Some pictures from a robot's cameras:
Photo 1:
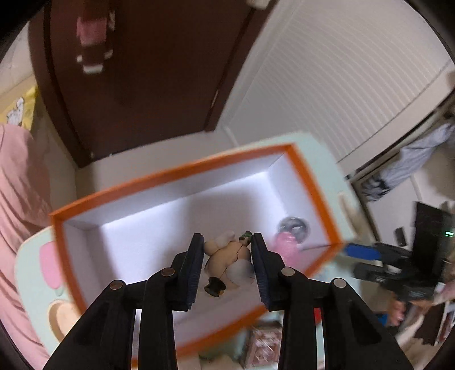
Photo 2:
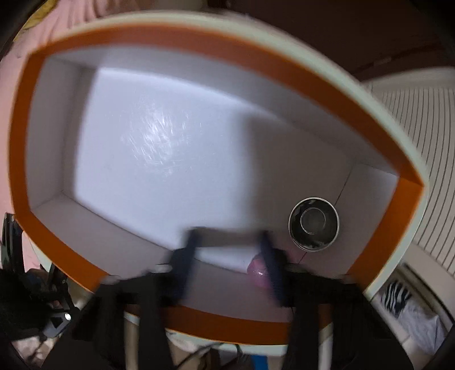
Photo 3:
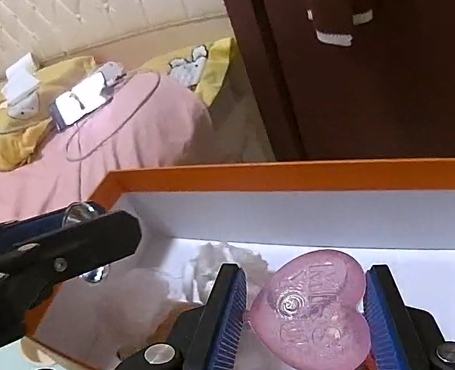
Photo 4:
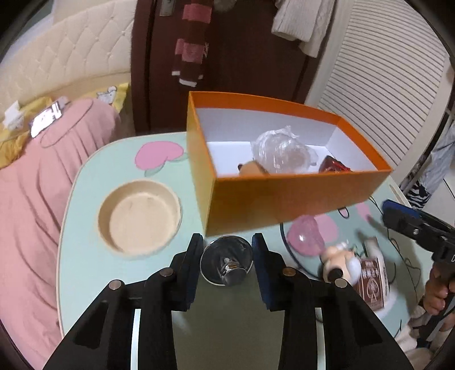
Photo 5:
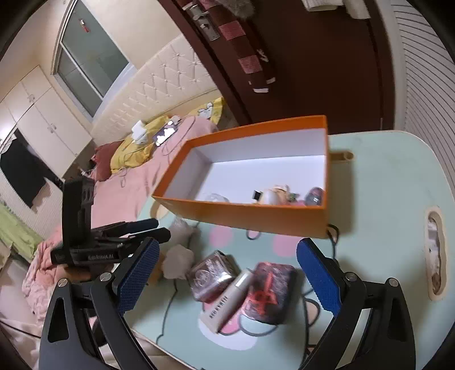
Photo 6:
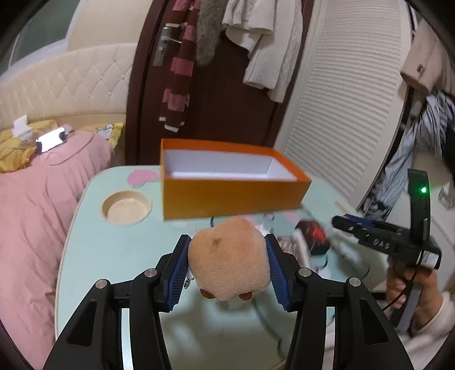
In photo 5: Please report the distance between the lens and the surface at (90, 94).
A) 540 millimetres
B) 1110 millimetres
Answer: B
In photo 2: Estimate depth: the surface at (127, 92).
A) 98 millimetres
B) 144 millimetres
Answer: A
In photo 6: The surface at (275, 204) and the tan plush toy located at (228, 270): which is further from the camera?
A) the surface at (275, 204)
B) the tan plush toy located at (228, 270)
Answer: A
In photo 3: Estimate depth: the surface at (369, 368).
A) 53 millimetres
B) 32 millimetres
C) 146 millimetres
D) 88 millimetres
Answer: C
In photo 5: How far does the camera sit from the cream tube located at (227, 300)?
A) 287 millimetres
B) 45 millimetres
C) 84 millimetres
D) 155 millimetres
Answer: D
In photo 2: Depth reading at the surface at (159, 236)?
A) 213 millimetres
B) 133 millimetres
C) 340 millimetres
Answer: B
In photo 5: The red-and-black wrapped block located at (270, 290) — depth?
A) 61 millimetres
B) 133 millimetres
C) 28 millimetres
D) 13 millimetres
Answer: B
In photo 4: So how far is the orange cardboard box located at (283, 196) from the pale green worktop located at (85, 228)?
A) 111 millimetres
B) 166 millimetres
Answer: B
